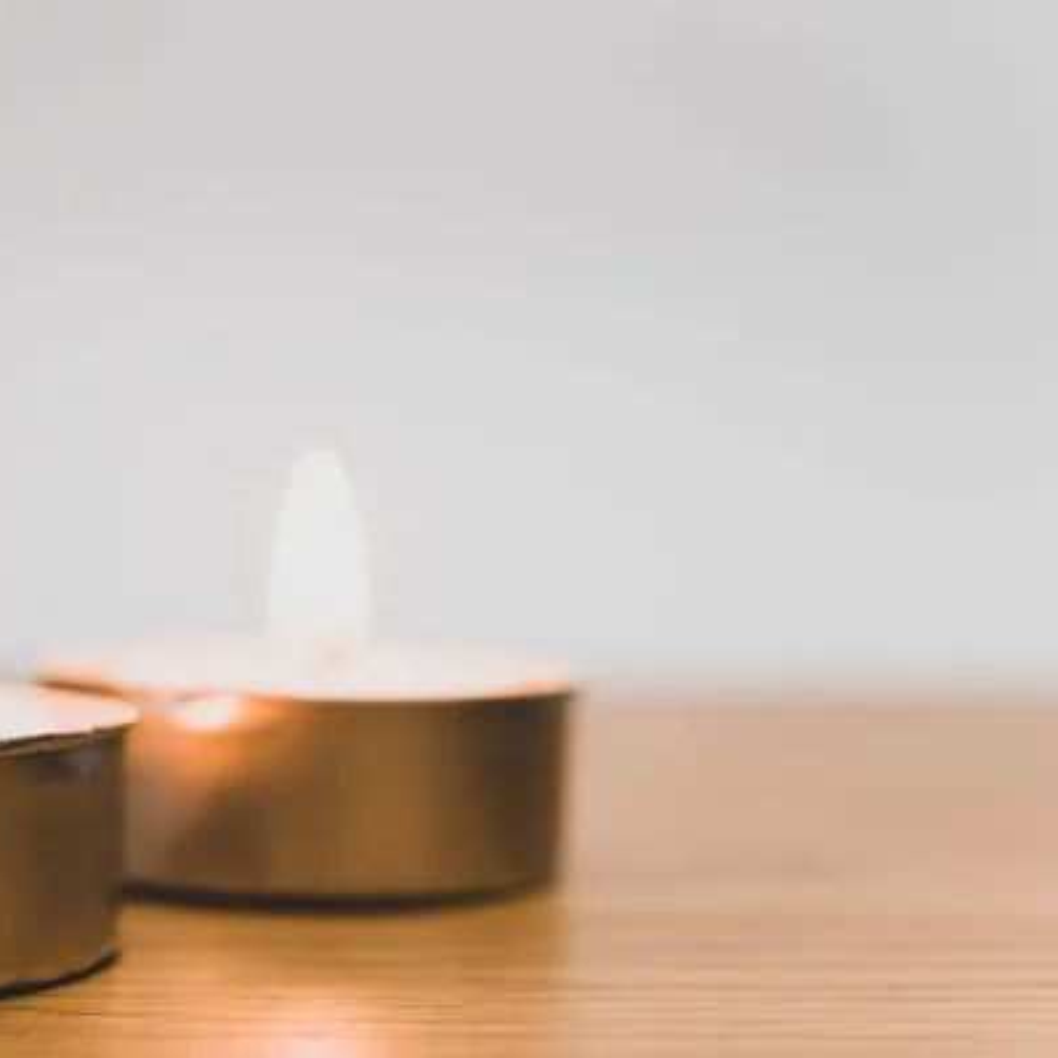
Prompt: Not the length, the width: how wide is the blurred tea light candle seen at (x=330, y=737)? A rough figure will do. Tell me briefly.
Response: Maybe 36 millimeters.

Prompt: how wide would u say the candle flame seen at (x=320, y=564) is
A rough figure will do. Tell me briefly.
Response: About 7 millimeters across.

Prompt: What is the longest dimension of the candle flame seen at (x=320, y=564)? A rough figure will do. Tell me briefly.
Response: Around 15 millimeters, longest side.

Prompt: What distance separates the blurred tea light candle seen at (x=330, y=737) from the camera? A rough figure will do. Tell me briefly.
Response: The camera is 244 millimeters from the blurred tea light candle seen at (x=330, y=737).

